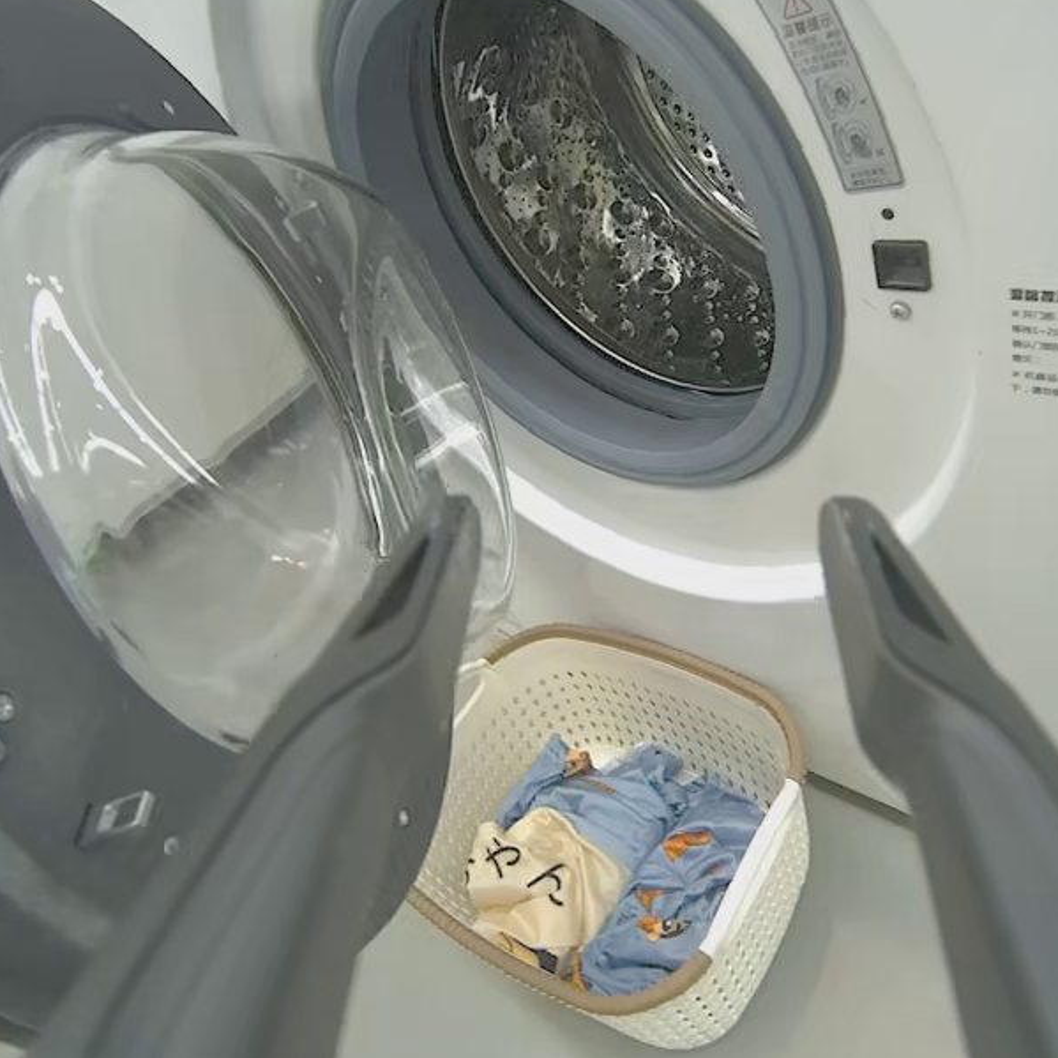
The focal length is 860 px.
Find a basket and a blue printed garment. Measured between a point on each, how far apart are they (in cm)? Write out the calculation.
Basket: at (589, 686), depth ≈ 73.4 cm
Blue printed garment: at (620, 801), depth ≈ 66.6 cm
Difference across the image ≈ 8.0 cm
Depth difference = 73.4 − 66.6 = 6.8 cm
Distance = √(difference across the image² + depth difference²) = √(8.0² + 6.8²) = 10.5 cm
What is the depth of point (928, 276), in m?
0.344
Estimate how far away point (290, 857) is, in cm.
6.5
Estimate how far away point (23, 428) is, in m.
0.270
